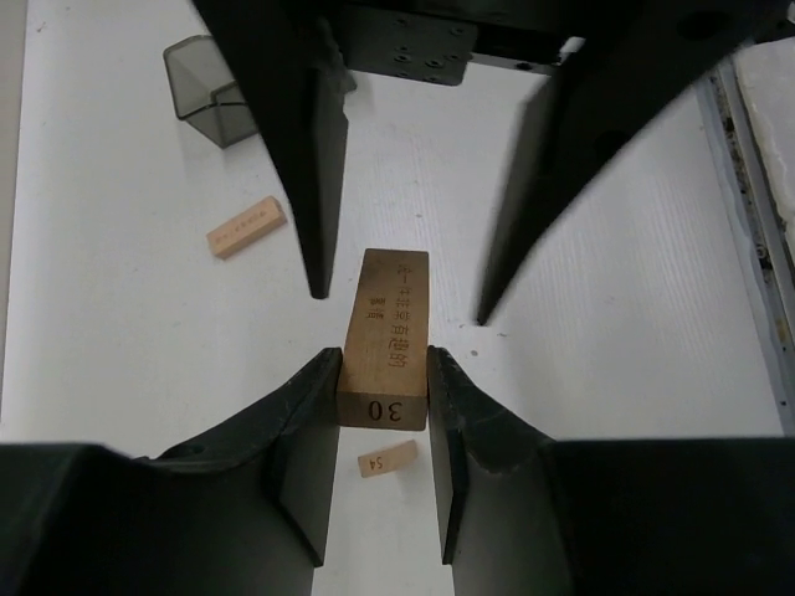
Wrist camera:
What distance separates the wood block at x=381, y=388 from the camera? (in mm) 131
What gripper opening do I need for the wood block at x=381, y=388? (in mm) 24
